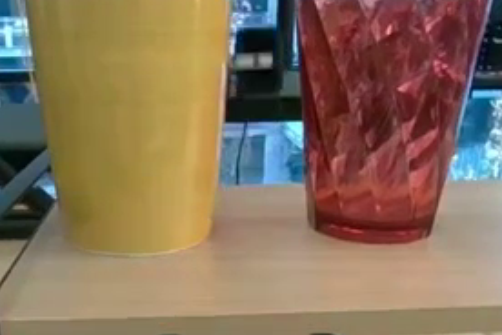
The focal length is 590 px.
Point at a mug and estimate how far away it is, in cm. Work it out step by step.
Position in the image: (131, 108)
Edge pixels: (44, 115), (222, 115)
Size in the image = 222 - 44 = 178 px
True size ≈ 8.1 cm
Distance = focal length * true size / size in the image = 590 * 8.1 / 178 = 26.8 cm
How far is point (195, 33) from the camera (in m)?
0.24
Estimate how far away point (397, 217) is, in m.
0.29
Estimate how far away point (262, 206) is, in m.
0.35
